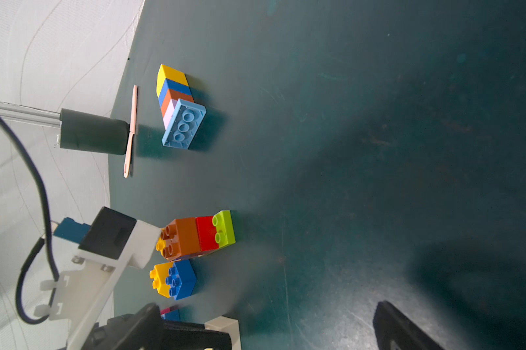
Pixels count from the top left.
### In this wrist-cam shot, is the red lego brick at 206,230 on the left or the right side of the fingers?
Left.

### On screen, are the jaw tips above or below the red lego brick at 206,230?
Below.

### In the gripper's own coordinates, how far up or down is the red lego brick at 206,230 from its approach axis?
Down by 42 mm.

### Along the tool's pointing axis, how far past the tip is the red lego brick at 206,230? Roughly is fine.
119 mm.

